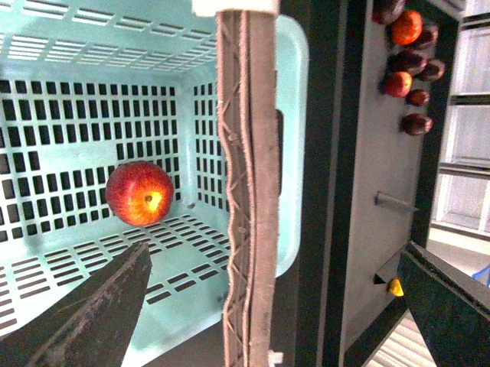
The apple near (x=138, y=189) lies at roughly 14.7 inches from the camera.
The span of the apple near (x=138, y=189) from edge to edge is 3.3 inches.
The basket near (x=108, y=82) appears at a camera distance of 14.5 inches.
